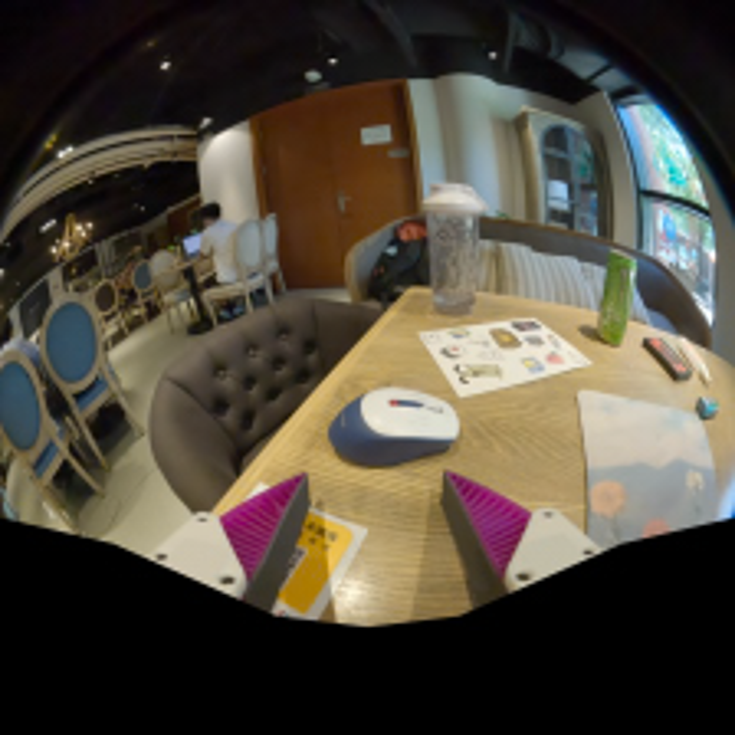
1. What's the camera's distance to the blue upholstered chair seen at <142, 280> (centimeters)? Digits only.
306.2
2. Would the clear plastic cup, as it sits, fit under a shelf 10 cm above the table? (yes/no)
No.
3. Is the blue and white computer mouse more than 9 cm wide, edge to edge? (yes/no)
No.
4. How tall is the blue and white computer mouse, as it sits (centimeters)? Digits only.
3.6
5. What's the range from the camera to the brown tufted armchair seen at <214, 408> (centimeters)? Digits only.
54.6
